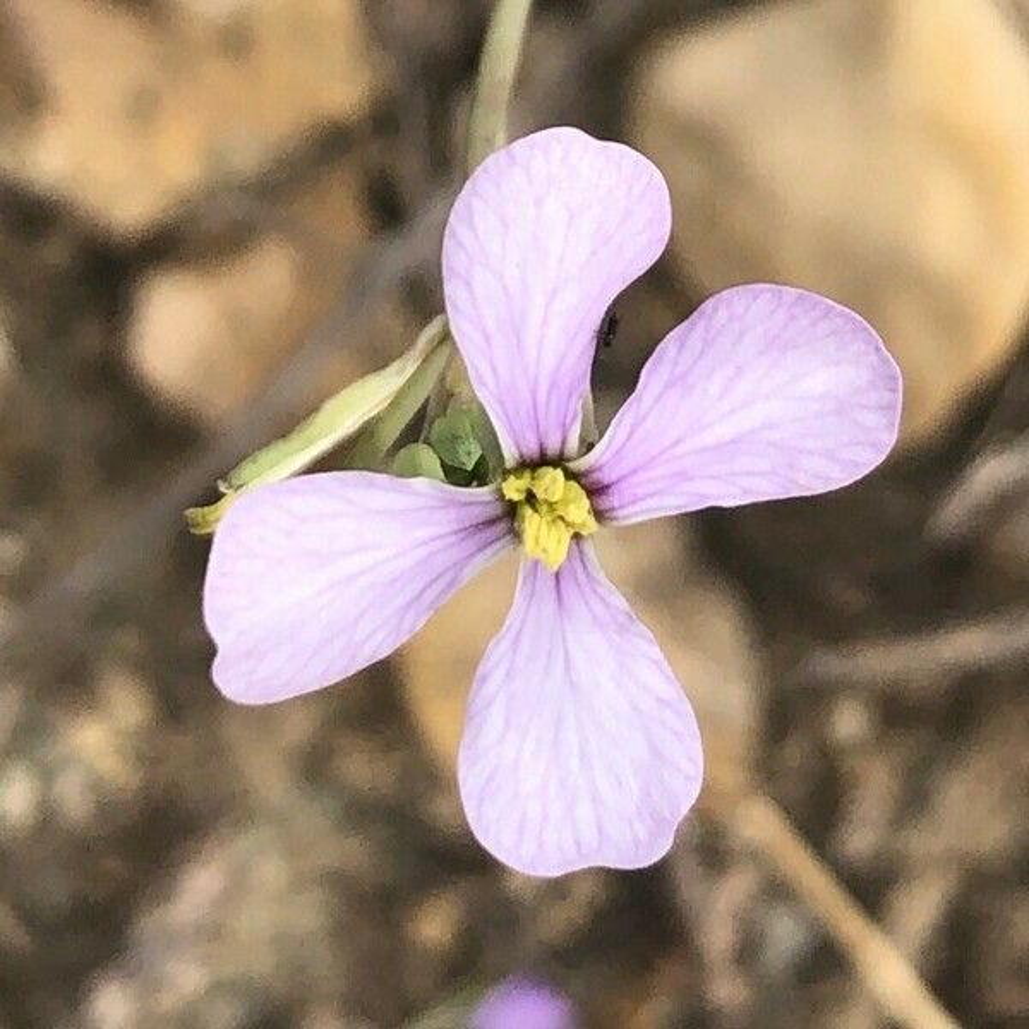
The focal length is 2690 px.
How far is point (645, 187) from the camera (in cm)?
7.6
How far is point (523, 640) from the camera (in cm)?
8.3
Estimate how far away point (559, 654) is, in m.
0.083
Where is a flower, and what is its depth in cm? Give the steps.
Position in the image: (662, 453)
Edges: (462, 798), (667, 196)
Size in the image = √((667 − 462)² + (798 − 196)²) = 636 px
True size ≈ 1.9 cm
Distance from the camera = focal length × true size ÷ size in the image = 2690 × 1.9 ÷ 636 = 8.0 cm
